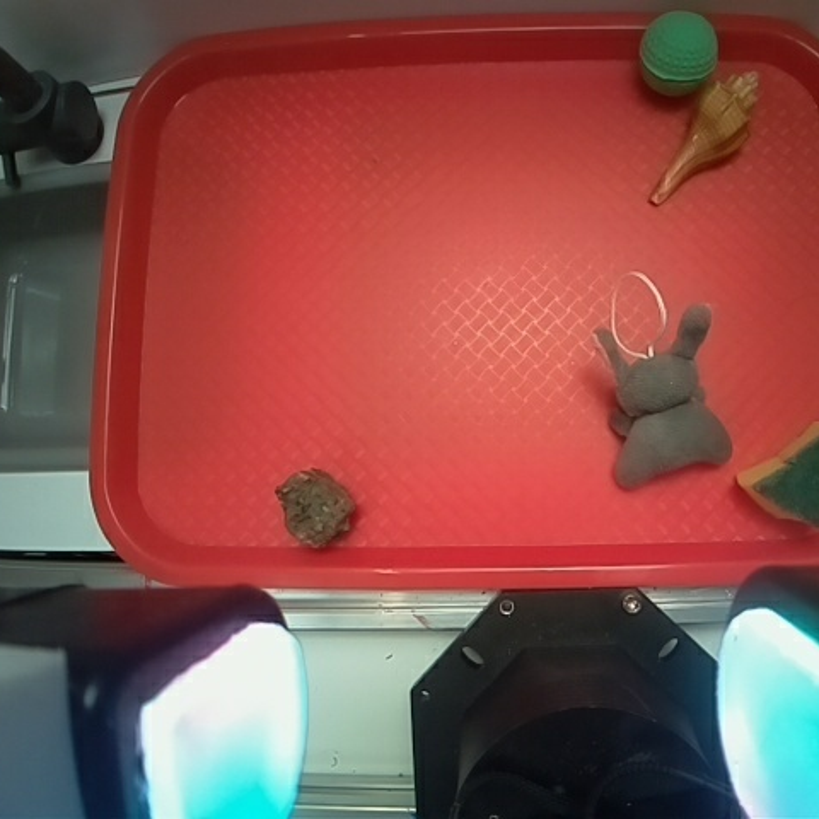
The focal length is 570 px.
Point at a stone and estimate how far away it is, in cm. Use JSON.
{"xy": [316, 504], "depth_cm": 26.1}
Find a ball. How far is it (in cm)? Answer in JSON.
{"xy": [678, 50], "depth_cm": 26.5}
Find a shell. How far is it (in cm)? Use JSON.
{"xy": [714, 132], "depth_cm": 27.3}
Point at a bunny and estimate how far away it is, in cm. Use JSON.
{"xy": [661, 405], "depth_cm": 24.5}
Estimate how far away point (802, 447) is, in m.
0.26
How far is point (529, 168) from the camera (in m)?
0.30
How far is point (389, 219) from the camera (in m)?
0.30
